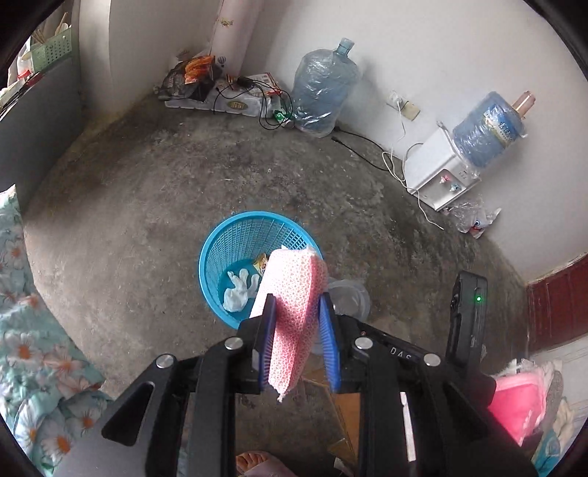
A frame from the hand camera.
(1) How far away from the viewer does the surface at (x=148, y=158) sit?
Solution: approx. 0.648 m
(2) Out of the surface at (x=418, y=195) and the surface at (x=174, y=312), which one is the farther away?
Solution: the surface at (x=418, y=195)
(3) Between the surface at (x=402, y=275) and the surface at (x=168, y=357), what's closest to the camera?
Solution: the surface at (x=168, y=357)
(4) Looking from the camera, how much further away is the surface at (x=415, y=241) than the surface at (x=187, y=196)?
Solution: approx. 0.293 m
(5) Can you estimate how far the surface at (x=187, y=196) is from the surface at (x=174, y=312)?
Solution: approx. 0.363 m
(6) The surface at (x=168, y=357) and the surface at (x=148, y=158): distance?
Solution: approx. 0.840 m
